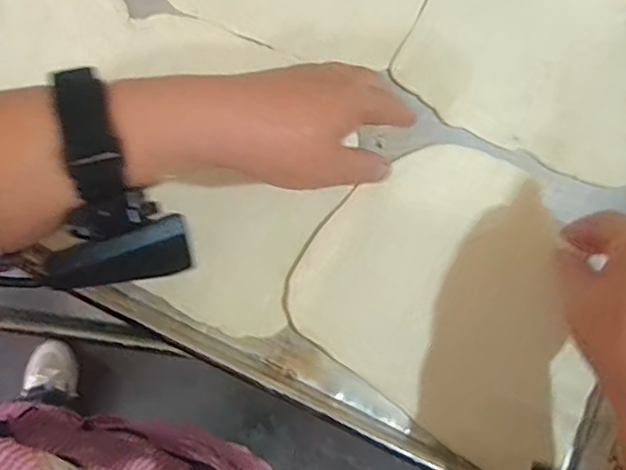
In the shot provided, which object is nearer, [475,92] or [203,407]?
[475,92]

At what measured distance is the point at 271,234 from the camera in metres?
0.395

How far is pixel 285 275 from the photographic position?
393mm

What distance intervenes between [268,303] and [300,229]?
5.3 cm

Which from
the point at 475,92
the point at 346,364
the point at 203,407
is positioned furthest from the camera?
the point at 203,407

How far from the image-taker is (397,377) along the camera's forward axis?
1.300 feet

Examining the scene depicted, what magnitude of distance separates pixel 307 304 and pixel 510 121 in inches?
7.91

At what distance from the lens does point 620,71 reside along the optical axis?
464 millimetres

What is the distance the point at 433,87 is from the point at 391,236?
11.5cm

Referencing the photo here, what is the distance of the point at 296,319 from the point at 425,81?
0.197 m

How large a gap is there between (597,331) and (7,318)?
0.346 meters

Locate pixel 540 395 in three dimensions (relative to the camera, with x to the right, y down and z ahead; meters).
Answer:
(0.135, 0.096, 0.396)

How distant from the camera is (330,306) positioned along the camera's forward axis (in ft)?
1.295

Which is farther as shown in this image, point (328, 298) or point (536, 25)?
point (536, 25)

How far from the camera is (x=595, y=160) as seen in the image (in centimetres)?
44.2

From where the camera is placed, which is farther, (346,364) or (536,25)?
(536,25)

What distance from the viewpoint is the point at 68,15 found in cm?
39.0

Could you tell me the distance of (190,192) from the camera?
1.243ft

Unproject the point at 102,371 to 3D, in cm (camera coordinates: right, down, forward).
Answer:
(-43.6, 27.7, 117.7)

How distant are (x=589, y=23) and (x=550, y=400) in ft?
0.927

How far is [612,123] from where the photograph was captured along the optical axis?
45.2cm

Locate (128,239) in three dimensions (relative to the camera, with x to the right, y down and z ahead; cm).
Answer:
(-9.0, 0.2, 27.2)

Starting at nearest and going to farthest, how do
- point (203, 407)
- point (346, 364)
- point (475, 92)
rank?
1. point (346, 364)
2. point (475, 92)
3. point (203, 407)
